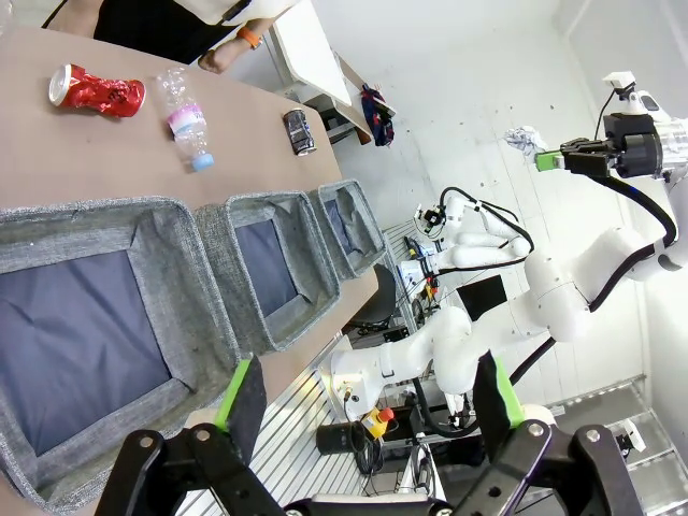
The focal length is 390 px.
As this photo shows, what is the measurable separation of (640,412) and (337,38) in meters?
4.719

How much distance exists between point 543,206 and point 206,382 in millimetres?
3698

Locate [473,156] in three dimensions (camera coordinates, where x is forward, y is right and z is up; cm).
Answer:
(353.4, 120.0, 103.5)

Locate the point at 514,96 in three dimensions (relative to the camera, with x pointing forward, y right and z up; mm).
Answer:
(3293, 1594, 1615)

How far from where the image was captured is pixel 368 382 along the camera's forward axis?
102.1 centimetres

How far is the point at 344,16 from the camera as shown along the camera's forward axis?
2.672 metres

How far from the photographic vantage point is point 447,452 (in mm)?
3264

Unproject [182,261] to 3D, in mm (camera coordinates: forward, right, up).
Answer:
(418, -189, 3)

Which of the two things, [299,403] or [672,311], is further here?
[672,311]

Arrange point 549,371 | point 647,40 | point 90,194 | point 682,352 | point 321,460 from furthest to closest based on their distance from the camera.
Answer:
point 549,371 → point 682,352 → point 647,40 → point 321,460 → point 90,194

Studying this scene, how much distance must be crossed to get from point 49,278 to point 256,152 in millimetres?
525

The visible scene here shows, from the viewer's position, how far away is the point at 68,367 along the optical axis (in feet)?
0.967

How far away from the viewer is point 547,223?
3.446m

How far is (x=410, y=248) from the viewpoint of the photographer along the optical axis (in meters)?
2.532

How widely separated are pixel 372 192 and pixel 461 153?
3.210ft

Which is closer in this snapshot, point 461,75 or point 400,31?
point 400,31

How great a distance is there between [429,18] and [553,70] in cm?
134.2

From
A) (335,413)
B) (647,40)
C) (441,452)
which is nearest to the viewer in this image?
(335,413)

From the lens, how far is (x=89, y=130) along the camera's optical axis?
1.266ft

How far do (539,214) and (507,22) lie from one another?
1.884 metres

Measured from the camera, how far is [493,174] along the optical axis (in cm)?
350.8

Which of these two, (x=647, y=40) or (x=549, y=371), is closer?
(x=647, y=40)

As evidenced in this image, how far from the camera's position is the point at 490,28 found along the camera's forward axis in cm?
304.9
